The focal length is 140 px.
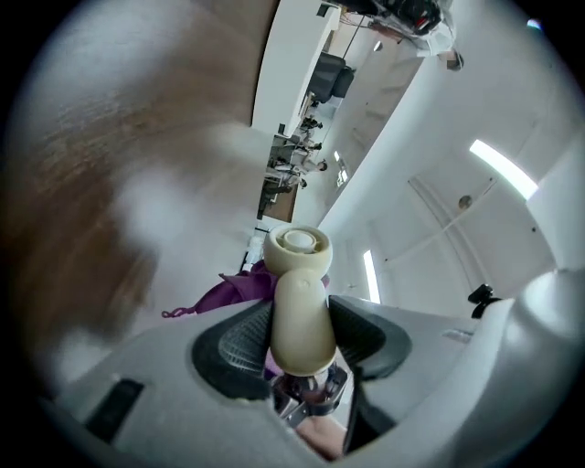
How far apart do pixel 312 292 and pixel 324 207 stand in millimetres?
5206

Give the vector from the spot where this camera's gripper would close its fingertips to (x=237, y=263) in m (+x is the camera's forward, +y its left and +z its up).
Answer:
(0.490, 0.287, -0.101)

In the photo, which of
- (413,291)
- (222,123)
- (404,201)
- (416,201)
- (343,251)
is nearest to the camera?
(222,123)

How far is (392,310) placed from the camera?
0.069 m

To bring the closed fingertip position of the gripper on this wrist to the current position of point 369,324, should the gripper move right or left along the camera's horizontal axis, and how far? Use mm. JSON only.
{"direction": "right", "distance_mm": 33}

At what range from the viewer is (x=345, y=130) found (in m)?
4.673

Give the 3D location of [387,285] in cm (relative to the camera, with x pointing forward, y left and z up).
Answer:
(257.0, -193.1, -119.9)

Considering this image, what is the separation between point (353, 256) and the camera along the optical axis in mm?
3817

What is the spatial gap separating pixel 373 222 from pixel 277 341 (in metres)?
4.208

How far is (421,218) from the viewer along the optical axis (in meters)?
2.247

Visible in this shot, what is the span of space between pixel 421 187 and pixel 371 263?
1.996 metres

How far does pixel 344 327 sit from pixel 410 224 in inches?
134.42

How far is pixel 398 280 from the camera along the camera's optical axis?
238.1 centimetres

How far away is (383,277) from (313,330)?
339.3cm

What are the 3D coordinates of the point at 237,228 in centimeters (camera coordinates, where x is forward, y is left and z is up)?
(42.7, 19.6, 0.7)

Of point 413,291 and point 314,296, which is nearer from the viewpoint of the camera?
point 314,296

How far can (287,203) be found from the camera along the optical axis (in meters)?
4.738

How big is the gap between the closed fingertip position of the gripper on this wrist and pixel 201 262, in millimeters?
215

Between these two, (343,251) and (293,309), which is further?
(343,251)

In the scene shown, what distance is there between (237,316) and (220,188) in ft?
0.706

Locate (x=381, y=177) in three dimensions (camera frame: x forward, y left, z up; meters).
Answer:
(2.691, -1.862, 1.168)

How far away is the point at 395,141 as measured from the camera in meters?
2.066

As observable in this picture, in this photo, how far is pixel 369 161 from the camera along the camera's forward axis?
2474 millimetres

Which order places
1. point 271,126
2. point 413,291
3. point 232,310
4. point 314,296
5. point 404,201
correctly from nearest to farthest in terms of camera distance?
point 232,310
point 314,296
point 271,126
point 413,291
point 404,201

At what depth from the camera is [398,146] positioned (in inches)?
83.64

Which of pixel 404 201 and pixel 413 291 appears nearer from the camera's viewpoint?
pixel 413 291

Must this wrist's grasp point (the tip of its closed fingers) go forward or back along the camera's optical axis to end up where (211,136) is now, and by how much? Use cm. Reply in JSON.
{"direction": "forward", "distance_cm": 2.4}
